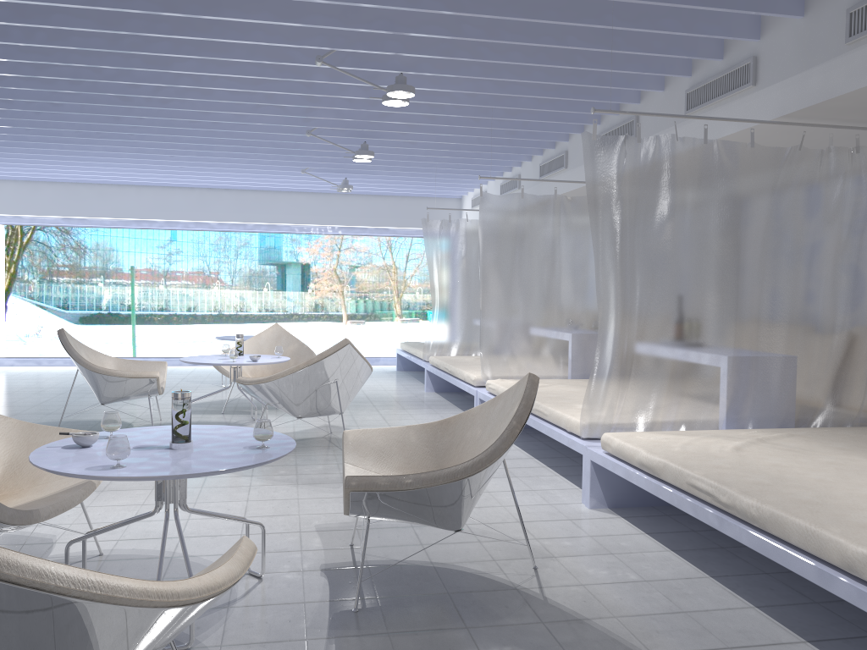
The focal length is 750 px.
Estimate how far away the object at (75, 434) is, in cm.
246.1
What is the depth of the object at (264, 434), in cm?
249.3
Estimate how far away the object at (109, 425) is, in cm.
261.7
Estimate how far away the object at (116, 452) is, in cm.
218.7
